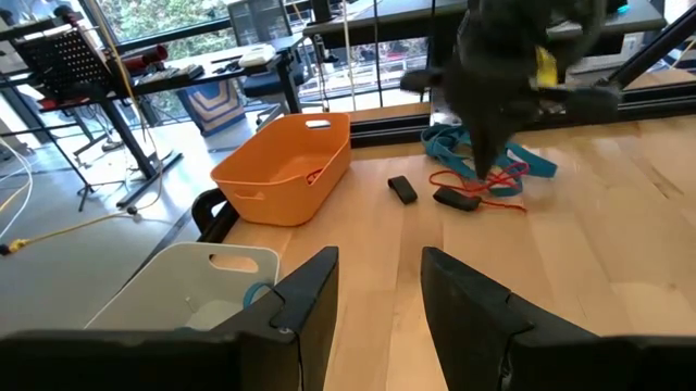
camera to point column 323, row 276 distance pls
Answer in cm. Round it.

8 centimeters

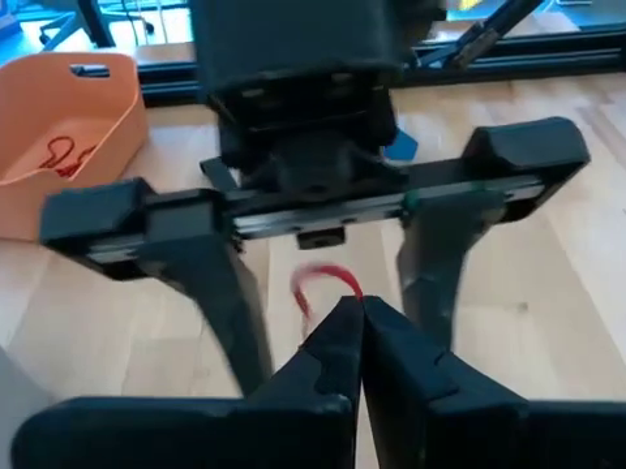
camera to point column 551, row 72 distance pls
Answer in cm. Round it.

48 centimeters

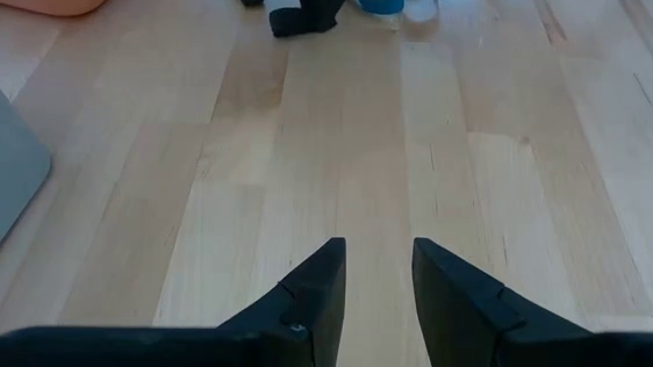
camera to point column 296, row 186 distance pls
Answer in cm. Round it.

24 centimeters

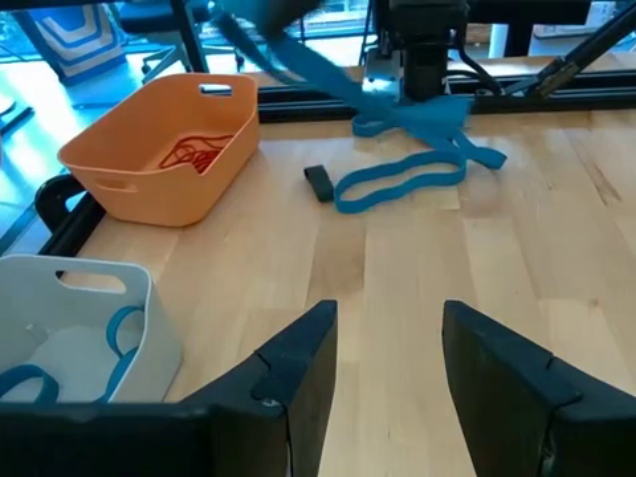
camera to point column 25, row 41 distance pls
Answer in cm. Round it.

332 centimeters

